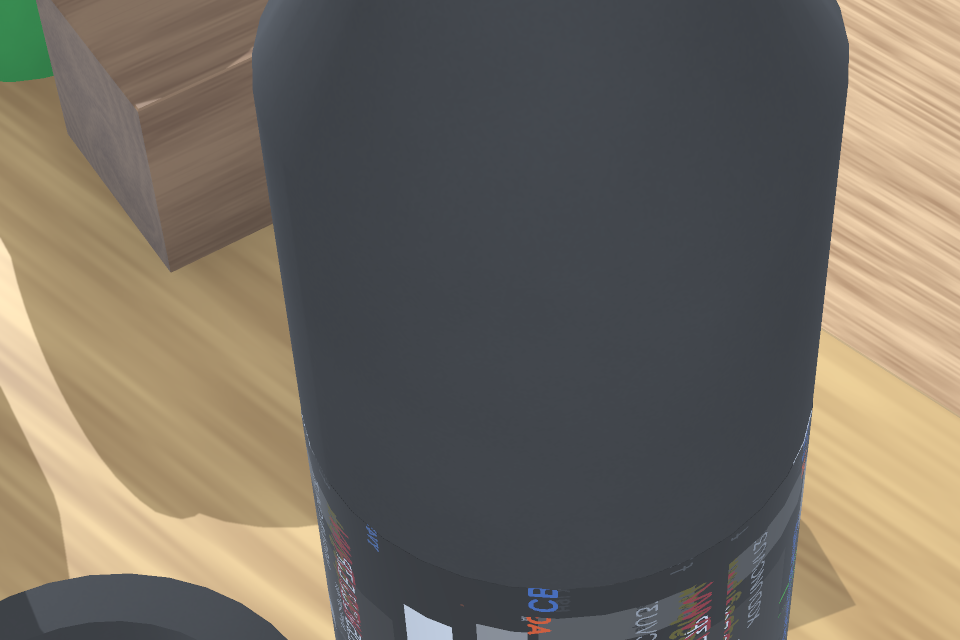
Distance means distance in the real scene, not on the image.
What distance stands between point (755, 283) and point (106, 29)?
0.996ft

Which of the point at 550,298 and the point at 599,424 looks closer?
the point at 550,298

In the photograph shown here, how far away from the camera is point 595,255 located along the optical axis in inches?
13.14

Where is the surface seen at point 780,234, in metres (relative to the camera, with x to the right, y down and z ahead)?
(0.043, -0.012, 0.349)

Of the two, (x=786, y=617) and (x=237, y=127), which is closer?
(x=786, y=617)

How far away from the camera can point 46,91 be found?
2.265 ft

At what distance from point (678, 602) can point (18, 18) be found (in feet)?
1.11

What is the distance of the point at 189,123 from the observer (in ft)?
2.01

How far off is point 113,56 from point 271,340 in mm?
82

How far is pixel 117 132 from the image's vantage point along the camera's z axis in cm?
62.7

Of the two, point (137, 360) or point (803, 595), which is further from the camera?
point (137, 360)

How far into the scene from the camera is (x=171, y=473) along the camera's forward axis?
60.4 centimetres

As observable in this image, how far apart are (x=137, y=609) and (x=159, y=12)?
0.17 meters

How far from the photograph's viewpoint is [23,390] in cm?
62.3

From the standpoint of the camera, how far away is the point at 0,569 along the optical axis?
588 mm

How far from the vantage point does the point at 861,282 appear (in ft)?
5.49

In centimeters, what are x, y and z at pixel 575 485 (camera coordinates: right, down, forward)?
(1.4, 2.5, 37.3)
